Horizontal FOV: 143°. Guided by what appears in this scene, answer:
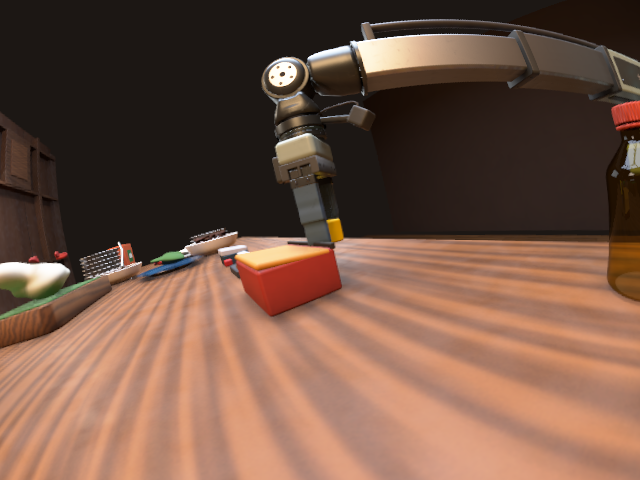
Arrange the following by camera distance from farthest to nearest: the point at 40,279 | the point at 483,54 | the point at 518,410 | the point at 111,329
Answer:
1. the point at 40,279
2. the point at 111,329
3. the point at 483,54
4. the point at 518,410

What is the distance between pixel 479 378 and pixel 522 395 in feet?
0.085

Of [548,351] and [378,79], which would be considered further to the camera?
[378,79]

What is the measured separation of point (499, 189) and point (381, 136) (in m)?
2.426

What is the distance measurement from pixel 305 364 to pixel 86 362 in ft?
0.867

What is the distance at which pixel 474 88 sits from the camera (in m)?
2.625

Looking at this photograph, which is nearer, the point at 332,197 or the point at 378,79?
the point at 378,79

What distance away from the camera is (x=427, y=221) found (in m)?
4.136

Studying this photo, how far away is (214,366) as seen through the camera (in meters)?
0.170

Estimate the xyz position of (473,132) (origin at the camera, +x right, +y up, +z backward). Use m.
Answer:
(2.124, 1.487, -2.906)

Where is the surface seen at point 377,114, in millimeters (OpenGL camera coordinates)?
(1082, 2362, -4368)

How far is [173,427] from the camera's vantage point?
0.337ft

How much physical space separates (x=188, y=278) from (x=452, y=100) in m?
3.910

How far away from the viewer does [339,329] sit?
0.641ft

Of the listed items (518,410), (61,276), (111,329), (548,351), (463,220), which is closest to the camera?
(518,410)

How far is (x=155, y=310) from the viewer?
356 millimetres

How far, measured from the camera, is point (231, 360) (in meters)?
0.177

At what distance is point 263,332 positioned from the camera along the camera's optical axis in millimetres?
219

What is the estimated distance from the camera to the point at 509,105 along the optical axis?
2.301 m

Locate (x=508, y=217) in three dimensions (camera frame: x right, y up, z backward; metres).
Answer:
(2.541, 0.303, -2.814)

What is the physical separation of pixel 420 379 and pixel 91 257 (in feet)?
4.701

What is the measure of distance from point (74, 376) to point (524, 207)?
3.807 metres

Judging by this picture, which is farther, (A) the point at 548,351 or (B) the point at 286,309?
(B) the point at 286,309
